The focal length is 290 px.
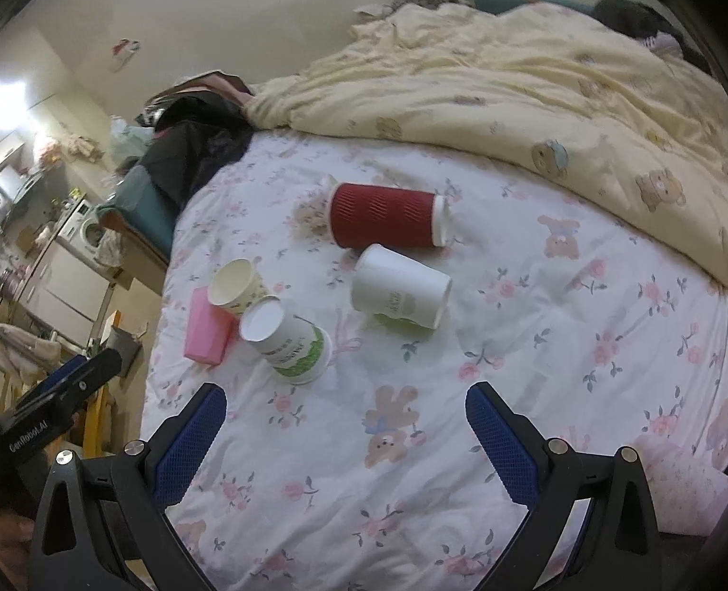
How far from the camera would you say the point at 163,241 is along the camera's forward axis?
1.863 ft

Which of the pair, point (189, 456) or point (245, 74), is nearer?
point (189, 456)

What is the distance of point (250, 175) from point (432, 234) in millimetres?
515

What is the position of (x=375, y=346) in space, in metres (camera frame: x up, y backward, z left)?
(-0.051, -0.292, -0.012)

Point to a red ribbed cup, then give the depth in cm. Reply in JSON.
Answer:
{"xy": [386, 216], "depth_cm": 31.3}

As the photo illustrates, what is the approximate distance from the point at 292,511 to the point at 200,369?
237 mm

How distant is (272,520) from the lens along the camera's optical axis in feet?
0.683

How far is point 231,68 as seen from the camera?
41.41 inches

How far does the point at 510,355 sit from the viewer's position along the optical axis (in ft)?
0.769

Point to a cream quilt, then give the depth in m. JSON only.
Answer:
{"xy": [548, 90], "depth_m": 0.336}

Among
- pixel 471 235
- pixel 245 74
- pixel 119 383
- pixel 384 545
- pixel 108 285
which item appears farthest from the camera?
pixel 108 285

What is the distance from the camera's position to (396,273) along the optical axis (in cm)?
26.1

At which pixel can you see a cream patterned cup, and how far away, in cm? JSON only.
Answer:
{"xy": [236, 285], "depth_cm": 32.5}

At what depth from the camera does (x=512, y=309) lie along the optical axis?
255mm

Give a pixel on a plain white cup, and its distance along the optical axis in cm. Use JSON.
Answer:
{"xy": [400, 288], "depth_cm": 25.7}

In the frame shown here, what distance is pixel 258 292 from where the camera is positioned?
1.103ft

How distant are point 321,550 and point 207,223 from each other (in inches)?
24.36

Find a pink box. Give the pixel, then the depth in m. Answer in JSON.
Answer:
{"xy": [210, 331], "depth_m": 0.336}

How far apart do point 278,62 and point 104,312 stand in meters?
2.409

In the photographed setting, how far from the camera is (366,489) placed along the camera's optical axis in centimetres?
20.5

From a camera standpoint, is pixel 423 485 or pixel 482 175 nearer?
pixel 423 485

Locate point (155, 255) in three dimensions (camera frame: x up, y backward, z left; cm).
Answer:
(9.8, -55.9, 48.8)
